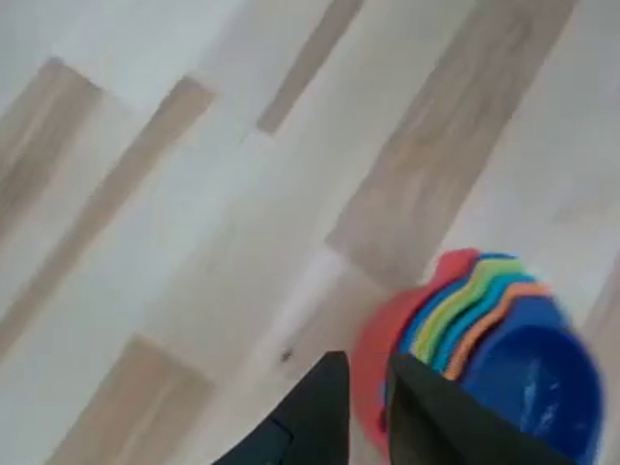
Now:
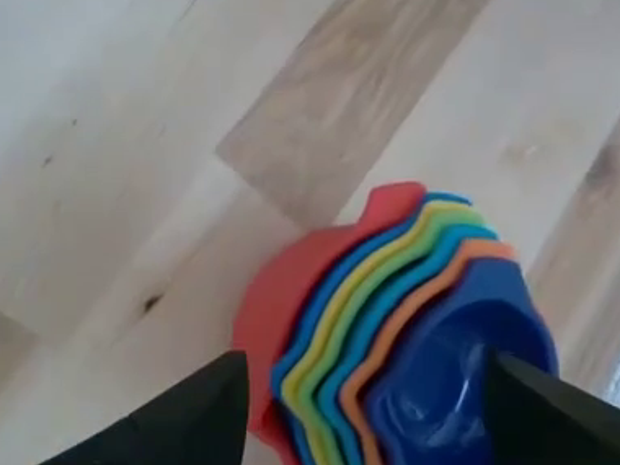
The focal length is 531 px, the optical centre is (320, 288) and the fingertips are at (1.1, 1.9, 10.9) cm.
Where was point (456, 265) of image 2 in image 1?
[503, 303]
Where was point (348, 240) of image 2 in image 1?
[423, 295]
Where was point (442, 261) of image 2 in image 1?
[493, 302]
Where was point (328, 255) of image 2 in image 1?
[410, 308]
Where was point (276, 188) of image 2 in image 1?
[369, 263]
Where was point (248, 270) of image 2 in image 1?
[355, 324]
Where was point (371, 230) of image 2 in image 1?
[438, 286]
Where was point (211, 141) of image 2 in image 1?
[320, 233]
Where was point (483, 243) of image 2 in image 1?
[524, 285]
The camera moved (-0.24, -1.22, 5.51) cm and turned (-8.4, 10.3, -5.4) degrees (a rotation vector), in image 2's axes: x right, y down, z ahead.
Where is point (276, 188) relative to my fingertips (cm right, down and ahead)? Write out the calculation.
In image 1: (369, 263)
Lens distortion: small
With the camera's turn undone = (369, 263) rotated by (8.4, -10.3, 5.4) degrees = (279, 184)
Shift in y = 184 − 188 = -4 px, too small to triangulate
Depth ≈ 17.3 cm
Right of the camera = (x − centre x) × depth / focal length = (276 − 320) × 17.3 / 531 = -1.4 cm
Down from the camera = (y − centre y) × depth / focal length = (188 − 288) × 17.3 / 531 = -3.3 cm
From the fingertips = (right, down, depth) − fingertips = (-1.4, -3.3, 17.3) − (1.1, 1.9, 10.9) = (-2.5, -5.2, 6.4) cm
Between the fingers? no
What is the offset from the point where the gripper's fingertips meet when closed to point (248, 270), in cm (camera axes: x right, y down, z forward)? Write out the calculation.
In image 1: (355, 324)
Lens distortion: small
With the camera's turn undone = (355, 324) rotated by (8.4, -10.3, 5.4) degrees = (259, 245)
Shift in y = 245 − 270 = -25 px
Pixels from centre = 245 − 288 = -43 px
Depth = (focal length × move down − pixels from centre × move ahead) / shift = (531 × (-1.22) − (-43) × 5.51) / (-25) = (-647.82 − (-236.93)) / (-25) = -410.89 / (-25) = 16.4 cm
Right of the camera = (x − centre x) × depth / focal length = (248 − 320) × 16.4 / 531 = -2.2 cm
Down from the camera = (y − centre y) × depth / focal length = (270 − 288) × 16.4 / 531 = -0.6 cm
From the fingertips = (right, down, depth) − fingertips = (-2.2, -0.6, 16.4) − (1.1, 1.9, 10.9) = (-3.3, -2.5, 5.5) cm
Between the fingers? no
